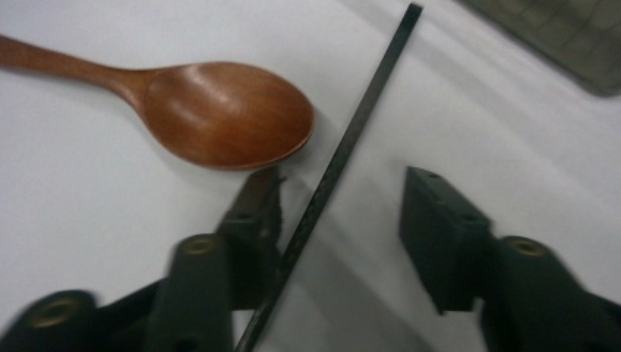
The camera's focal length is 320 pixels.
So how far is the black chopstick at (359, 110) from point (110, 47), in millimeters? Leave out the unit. 111
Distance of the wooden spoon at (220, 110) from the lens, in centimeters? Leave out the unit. 11.4
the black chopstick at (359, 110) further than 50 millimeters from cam yes
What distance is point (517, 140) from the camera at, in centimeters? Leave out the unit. 12.0
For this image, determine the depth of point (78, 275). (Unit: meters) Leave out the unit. 0.110
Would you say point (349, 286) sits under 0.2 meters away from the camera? yes
